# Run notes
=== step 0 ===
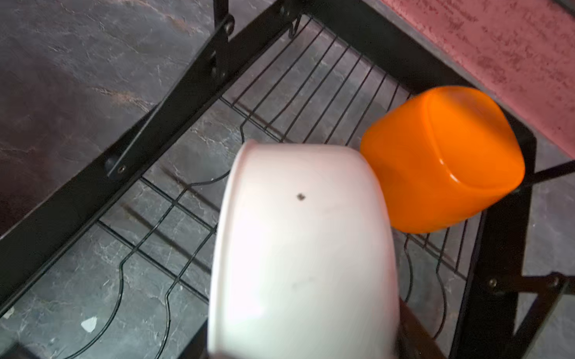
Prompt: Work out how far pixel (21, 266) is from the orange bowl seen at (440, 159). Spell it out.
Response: twenty-six centimetres

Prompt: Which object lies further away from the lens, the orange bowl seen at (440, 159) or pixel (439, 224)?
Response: pixel (439, 224)

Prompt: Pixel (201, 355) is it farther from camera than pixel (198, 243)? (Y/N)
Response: N

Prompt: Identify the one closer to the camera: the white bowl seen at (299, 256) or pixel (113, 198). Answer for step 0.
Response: the white bowl seen at (299, 256)

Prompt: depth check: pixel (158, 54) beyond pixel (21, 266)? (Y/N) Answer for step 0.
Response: Y

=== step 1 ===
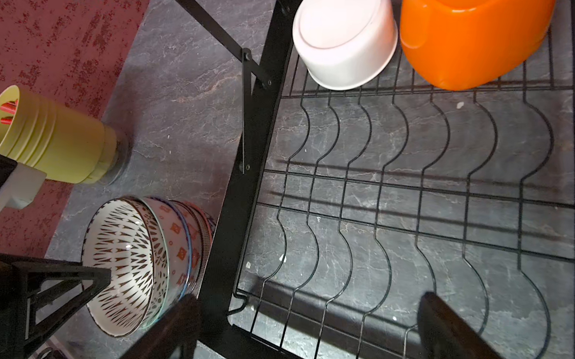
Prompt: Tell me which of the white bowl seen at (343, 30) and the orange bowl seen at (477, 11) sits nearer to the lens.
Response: the orange bowl

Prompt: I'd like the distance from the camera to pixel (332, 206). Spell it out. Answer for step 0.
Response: eight centimetres

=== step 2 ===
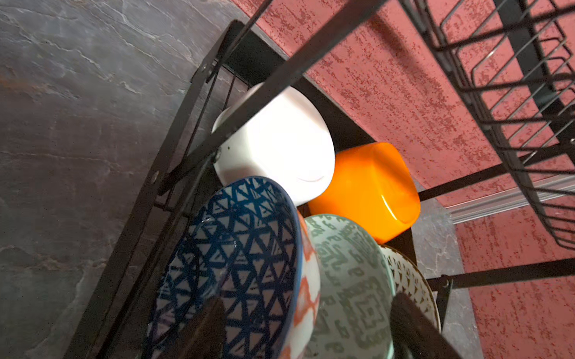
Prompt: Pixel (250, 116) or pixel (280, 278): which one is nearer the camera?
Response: pixel (250, 116)

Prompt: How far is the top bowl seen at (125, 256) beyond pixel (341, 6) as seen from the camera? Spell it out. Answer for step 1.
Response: six centimetres

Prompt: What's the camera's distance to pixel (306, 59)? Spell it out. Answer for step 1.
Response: twenty-six centimetres

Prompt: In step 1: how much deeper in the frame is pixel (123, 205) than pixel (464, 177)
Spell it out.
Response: five centimetres

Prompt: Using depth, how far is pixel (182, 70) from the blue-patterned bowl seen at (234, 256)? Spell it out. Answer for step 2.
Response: eighteen centimetres

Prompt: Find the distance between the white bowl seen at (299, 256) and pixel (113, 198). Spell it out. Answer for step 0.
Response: seventeen centimetres

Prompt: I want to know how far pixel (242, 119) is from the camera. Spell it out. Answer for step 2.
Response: ten centimetres

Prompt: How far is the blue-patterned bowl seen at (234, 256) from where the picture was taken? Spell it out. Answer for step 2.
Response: nineteen centimetres

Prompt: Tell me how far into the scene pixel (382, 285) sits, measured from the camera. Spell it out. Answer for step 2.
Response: eighteen centimetres

